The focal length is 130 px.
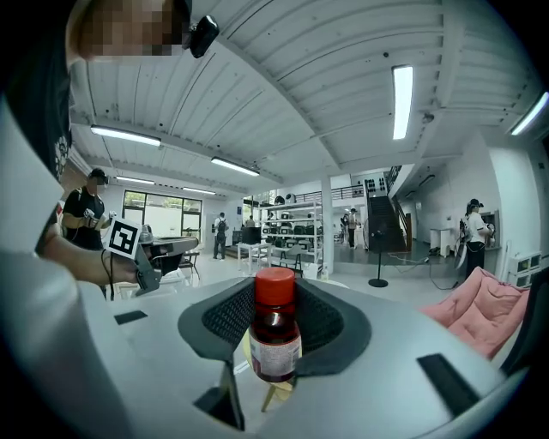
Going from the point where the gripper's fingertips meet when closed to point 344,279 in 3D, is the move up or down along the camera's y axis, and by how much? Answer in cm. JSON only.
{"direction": "down", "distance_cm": 143.0}

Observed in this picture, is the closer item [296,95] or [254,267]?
[296,95]

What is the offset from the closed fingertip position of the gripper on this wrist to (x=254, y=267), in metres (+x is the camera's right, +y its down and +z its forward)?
(-0.625, 1.531, 3.699)

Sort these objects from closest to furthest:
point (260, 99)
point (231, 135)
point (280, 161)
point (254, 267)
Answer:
1. point (260, 99)
2. point (231, 135)
3. point (280, 161)
4. point (254, 267)

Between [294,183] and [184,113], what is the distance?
3.379m

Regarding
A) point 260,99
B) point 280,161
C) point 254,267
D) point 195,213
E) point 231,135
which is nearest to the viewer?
point 260,99

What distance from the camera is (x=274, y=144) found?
8.290ft

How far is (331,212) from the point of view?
333.8cm

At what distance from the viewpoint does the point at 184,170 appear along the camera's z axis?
3501 mm

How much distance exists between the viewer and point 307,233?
3.372 metres

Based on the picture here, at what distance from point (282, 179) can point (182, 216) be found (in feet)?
16.506

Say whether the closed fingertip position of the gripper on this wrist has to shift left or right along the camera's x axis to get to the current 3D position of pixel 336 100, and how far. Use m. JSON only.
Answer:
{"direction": "right", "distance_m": 0.854}

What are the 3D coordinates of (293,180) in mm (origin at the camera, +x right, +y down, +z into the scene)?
(612, -1167, 4134)

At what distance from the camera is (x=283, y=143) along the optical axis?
2.491 meters

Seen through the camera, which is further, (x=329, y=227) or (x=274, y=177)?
(x=274, y=177)

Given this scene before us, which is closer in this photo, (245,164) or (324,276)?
(324,276)

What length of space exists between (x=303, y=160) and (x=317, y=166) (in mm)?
567

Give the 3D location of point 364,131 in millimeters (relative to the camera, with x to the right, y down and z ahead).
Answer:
(1618, -1540, 1849)

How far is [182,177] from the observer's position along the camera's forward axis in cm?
376.2

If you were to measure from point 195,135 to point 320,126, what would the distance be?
2.331 meters

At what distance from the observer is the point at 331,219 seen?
3.317m

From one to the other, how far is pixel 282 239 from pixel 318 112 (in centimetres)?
318.3

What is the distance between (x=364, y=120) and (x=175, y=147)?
342.8 centimetres

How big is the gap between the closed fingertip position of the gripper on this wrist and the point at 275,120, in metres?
2.361

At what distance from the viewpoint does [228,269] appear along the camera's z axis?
12.016 ft

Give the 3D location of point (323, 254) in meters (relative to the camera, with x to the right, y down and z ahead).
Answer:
(1.313, 1.023, 3.312)

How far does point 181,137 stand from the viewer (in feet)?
6.635
